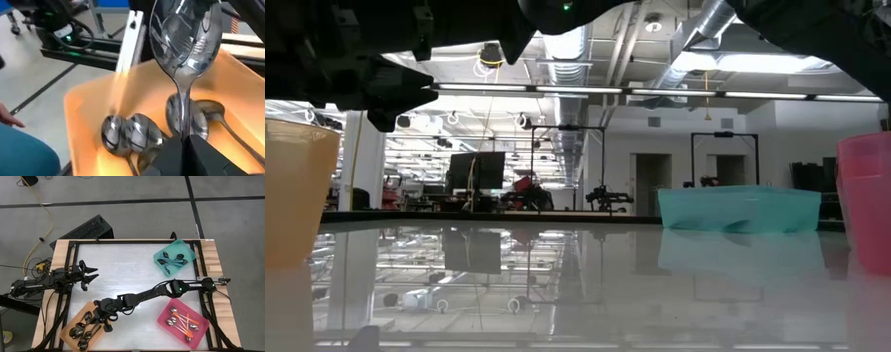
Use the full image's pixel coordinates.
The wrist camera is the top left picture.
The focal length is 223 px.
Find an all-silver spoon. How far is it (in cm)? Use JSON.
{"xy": [185, 29], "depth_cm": 10.6}
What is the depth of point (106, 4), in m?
1.89
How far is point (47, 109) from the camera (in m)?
1.56
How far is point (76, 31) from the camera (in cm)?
45.4
